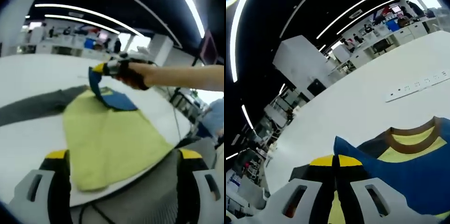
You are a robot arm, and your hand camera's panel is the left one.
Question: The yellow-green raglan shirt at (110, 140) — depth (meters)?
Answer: approximately 0.278 m

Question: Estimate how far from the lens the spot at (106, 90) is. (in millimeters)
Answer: approximately 506 mm

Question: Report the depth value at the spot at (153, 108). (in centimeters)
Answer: approximately 56.0 cm

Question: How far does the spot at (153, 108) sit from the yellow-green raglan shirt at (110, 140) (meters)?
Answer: approximately 0.393 m

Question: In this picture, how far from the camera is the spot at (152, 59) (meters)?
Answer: approximately 3.763 m

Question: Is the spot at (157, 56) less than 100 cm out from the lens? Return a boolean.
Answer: false

